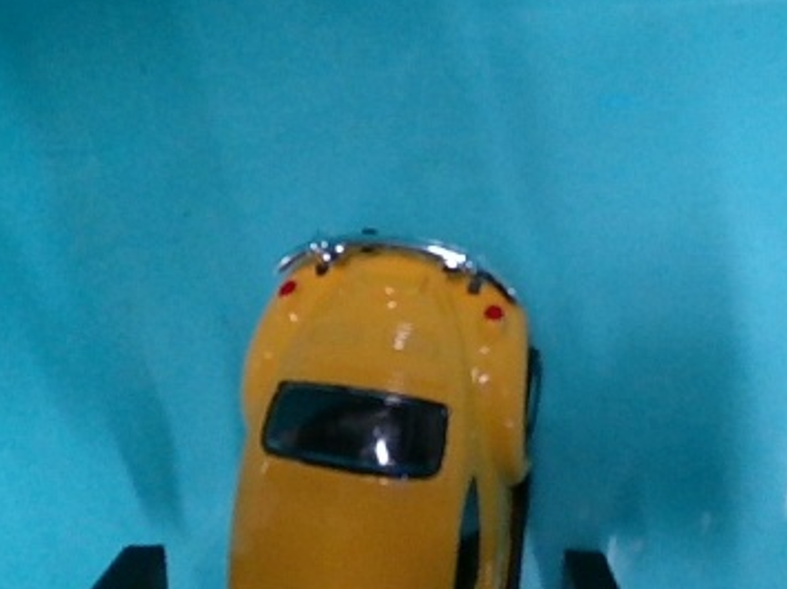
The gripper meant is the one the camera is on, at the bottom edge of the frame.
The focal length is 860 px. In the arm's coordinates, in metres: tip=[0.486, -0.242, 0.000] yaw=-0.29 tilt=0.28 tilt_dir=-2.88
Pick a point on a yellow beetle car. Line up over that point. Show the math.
Yellow beetle car: pixel (393, 364)
Spot straight below the gripper: (369, 585)
Error right in the image ≈ 0.013 m
Error up in the image ≈ 0.055 m
Image right, in the arm's axes = (cos(yaw), sin(yaw)) = (cos(-0.29), sin(-0.29)) = (0.958, -0.286)
Image up, in the arm's axes = (-sin(yaw), cos(yaw)) = (0.286, 0.958)
Move = error right × image right + error up × image up = 0.013 × (0.958, -0.286) + 0.055 × (0.286, 0.958) = (0.028, 0.049) m
New position = tip + move = (0.486, -0.242) + (0.028, 0.049) = (0.514, -0.193) m
Length of the move = √(0.028² + 0.049²) = 0.056 m
Lined up before moving (within 0.02 m)? 0.056 ≥ 0.02, so no
